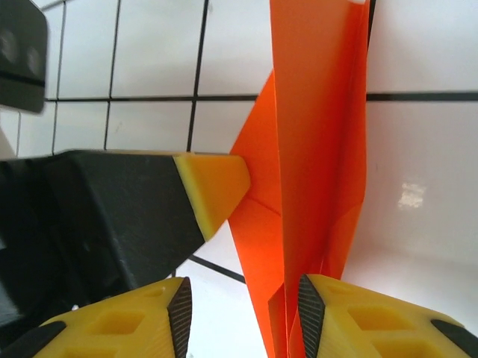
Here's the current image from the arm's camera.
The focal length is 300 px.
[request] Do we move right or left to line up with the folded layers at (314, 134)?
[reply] right
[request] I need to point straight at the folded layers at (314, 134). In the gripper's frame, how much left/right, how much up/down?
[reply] right 0.026 metres, up 0.039 metres
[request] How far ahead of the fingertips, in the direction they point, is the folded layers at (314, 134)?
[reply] 0.038 metres
